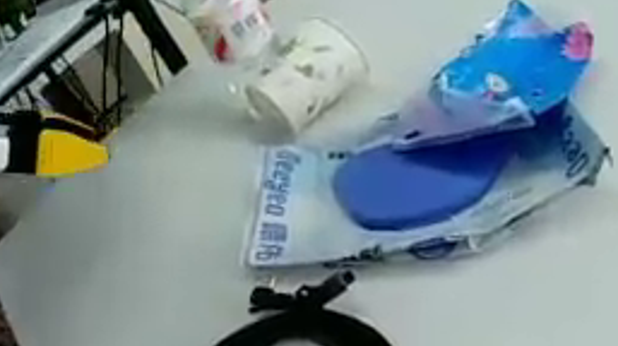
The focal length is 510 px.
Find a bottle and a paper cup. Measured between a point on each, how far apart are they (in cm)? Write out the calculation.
Bottle: pixel (229, 18), depth ~ 38.9 cm
Paper cup: pixel (321, 63), depth ~ 38.1 cm
Offset in the image plane ~ 8.2 cm
Depth offset = 38.9 - 38.1 = 0.8 cm
Distance = sqrt(offset in the image plane**2 + depth offset**2) = sqrt(8.2**2 + 0.8**2) = 8.2 cm
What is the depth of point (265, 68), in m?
0.392
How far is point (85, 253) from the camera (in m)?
0.406
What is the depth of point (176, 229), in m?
0.375
